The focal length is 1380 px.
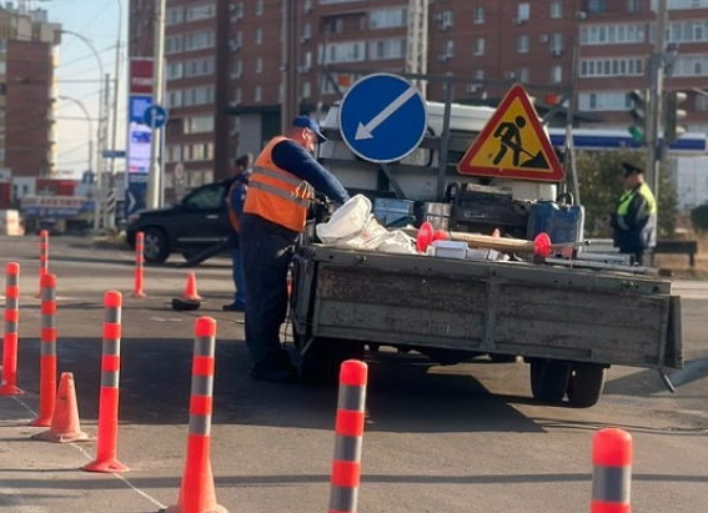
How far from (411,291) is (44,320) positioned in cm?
246

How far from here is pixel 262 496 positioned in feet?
23.5

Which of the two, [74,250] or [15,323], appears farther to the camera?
[74,250]

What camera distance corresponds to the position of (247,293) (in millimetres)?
10726

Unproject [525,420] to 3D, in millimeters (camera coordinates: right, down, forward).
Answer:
(1261, 1208, 10245)

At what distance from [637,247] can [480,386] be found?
3511 mm

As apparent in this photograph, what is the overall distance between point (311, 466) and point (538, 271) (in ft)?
7.54

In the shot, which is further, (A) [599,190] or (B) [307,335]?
(A) [599,190]

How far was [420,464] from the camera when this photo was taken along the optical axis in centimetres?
824

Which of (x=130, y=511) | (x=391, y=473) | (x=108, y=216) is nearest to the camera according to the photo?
(x=130, y=511)

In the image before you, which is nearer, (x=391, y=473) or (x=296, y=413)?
(x=391, y=473)

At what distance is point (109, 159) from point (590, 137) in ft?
91.5

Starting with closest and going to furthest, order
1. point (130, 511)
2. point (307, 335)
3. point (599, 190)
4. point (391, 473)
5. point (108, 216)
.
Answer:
point (130, 511), point (391, 473), point (307, 335), point (599, 190), point (108, 216)

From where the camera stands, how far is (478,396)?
448 inches

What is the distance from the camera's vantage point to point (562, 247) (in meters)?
10.3

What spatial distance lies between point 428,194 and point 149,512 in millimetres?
6404

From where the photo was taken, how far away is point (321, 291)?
30.5 feet

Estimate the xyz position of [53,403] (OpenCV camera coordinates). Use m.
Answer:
(-1.94, 0.95, 8.80)

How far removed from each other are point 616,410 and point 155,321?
6.36 meters

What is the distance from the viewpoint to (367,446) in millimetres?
8714

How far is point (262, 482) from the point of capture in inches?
296

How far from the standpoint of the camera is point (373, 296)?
935 centimetres

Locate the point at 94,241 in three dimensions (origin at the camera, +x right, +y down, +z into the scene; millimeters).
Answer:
(-9028, -527, 47694)
